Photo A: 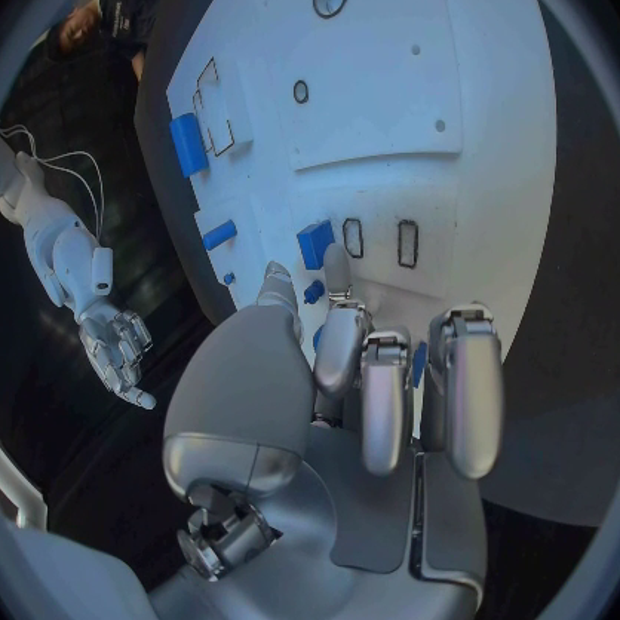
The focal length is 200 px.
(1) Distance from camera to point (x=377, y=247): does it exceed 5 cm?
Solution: Yep.
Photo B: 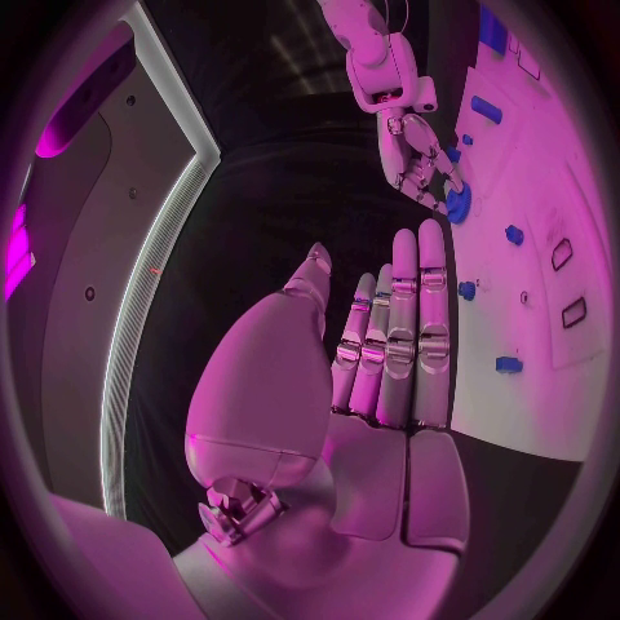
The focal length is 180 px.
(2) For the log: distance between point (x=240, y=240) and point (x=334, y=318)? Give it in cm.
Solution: Around 57.8 cm.
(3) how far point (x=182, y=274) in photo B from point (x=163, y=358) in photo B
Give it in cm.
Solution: Around 40.7 cm.
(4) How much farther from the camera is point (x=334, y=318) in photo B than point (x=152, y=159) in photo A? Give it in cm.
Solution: 29.0 cm.
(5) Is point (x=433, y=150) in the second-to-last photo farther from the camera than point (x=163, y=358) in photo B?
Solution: Nope.
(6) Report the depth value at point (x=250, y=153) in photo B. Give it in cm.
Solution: Around 106.7 cm.
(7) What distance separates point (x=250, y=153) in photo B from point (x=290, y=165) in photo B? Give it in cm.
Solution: Around 46.2 cm.
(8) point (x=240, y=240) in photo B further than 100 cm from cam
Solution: Nope.
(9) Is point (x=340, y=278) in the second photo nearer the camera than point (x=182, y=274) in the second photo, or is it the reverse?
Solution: Point (x=340, y=278) in the second photo.
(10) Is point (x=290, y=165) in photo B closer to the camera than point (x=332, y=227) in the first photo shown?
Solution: Nope.
